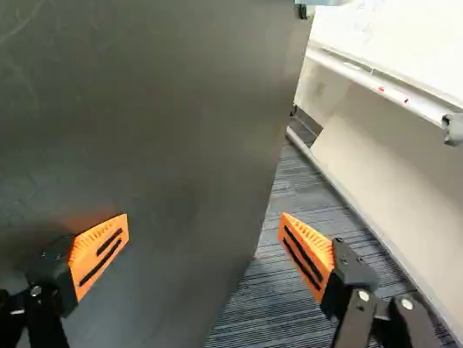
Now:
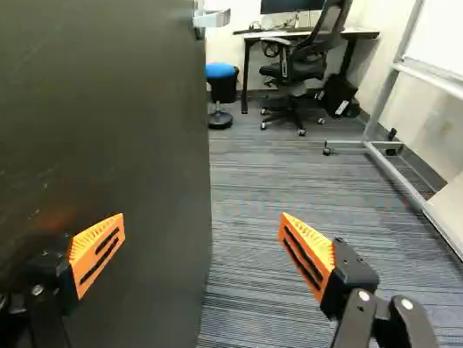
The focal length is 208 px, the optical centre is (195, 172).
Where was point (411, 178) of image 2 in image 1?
[303, 132]
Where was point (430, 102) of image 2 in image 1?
[308, 68]
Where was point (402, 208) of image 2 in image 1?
[294, 156]
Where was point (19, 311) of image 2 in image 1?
on the gripper
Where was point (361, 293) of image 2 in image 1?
on the gripper
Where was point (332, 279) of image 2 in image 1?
on the gripper
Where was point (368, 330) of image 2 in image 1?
on the gripper
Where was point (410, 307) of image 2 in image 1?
on the gripper
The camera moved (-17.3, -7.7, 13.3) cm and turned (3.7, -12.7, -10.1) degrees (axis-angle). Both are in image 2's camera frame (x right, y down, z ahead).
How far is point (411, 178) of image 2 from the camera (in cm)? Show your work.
In image 1: (303, 132)
Lens distortion: too large to triangulate
Depth ≈ 139.4 cm
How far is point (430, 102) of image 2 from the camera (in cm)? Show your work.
In image 1: (308, 68)
Lens distortion: too large to triangulate
Depth ≈ 134.5 cm
